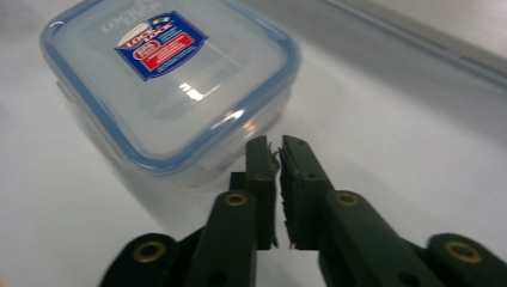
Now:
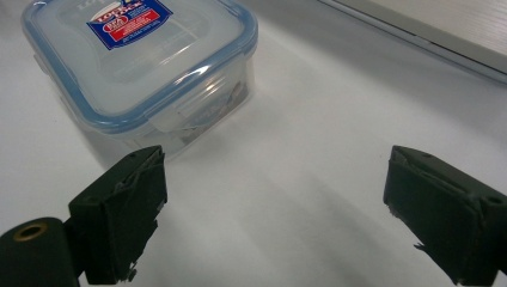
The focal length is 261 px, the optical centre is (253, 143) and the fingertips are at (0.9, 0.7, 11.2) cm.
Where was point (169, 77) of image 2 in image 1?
[214, 113]
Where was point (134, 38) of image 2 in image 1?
[170, 67]
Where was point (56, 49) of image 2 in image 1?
[85, 79]
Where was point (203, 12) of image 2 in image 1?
[242, 36]
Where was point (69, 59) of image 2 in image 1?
[101, 90]
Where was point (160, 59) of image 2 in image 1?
[203, 91]
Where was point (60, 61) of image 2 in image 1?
[91, 93]
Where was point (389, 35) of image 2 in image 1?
[416, 47]
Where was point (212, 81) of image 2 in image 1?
[257, 114]
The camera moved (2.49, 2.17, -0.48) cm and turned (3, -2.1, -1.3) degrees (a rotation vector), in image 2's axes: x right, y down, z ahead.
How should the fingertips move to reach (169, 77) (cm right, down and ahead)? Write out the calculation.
Same point in image 1: (214, 113)
Lens distortion: small
Without the rotation = (214, 113) rotated by (-3, 2.1, 1.3) degrees = (224, 126)
Disparity in x = 224 − 169 = 55 px
Pixels from centre = 224 − 253 = -29 px
Depth = (focal length × move right − pixels from centre × move ahead) / disparity = (261 × 2.49 − (-29) × (-0.48)) / 55 = (649.89 − 13.92) / 55 = 635.97 / 55 = 11.6 cm
Right of the camera = (x − centre x) × depth / focal length = (169 − 253) × 11.6 / 261 = -3.7 cm
Down from the camera = (y − centre y) × depth / focal length = (77 − 143) × 11.6 / 261 = -2.9 cm
From the fingertips = (right, down, depth) − fingertips = (-3.7, -2.9, 11.6) − (0.9, 0.7, 11.2) = (-4.6, -3.6, 0.4) cm
Would the fingertips close on that exact spot? no
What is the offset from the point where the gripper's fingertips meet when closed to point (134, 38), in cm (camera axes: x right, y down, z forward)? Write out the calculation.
Same point in image 1: (170, 67)
Lens distortion: small
Without the rotation = (170, 67) rotated by (-3, 2.1, 1.3) degrees = (183, 81)
Disparity in x = 183 − 134 = 49 px
Pixels from centre = 183 − 253 = -70 px
Depth = (focal length × move right − pixels from centre × move ahead) / disparity = (261 × 2.49 − (-70) × (-0.48)) / 49 = (649.89 − 33.6) / 49 = 616.29 / 49 = 12.6 cm
Right of the camera = (x − centre x) × depth / focal length = (134 − 253) × 12.6 / 261 = -5.7 cm
Down from the camera = (y − centre y) × depth / focal length = (38 − 143) × 12.6 / 261 = -5.1 cm
From the fingertips = (right, down, depth) − fingertips = (-5.7, -5.1, 12.6) − (0.9, 0.7, 11.2) = (-6.6, -5.8, 1.4) cm
Would the fingertips close on that exact spot? no
